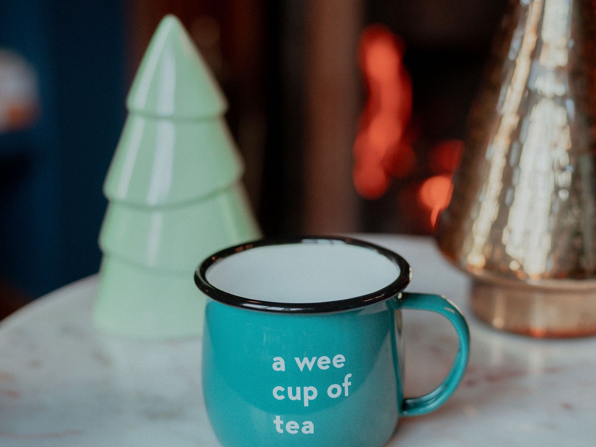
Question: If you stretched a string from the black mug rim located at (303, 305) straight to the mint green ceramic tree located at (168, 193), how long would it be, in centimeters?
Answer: 15.3 centimeters

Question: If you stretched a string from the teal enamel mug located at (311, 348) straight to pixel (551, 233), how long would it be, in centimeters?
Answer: 15.0 centimeters

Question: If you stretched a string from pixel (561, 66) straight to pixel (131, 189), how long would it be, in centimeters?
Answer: 21.6 centimeters

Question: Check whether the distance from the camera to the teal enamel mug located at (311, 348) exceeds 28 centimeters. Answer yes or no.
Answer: yes

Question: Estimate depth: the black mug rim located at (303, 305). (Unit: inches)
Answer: 17.5 inches

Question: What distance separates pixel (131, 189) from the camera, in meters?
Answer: 0.577 meters

